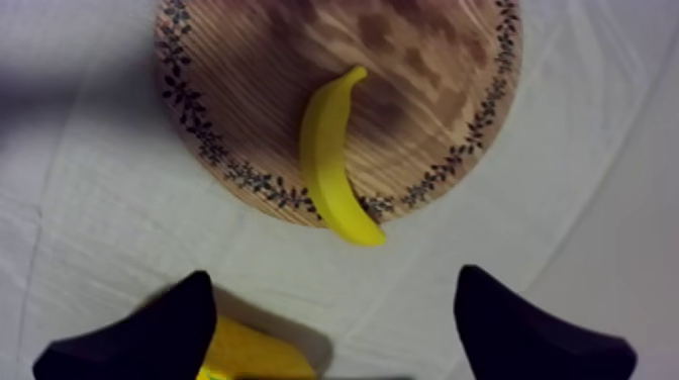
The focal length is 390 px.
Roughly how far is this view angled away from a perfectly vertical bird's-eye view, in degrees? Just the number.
29
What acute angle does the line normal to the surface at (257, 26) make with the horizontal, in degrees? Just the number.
86
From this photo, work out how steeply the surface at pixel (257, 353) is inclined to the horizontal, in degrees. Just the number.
73
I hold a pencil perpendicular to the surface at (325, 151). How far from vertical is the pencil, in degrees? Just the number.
17
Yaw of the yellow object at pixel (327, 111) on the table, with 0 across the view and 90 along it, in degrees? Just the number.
86
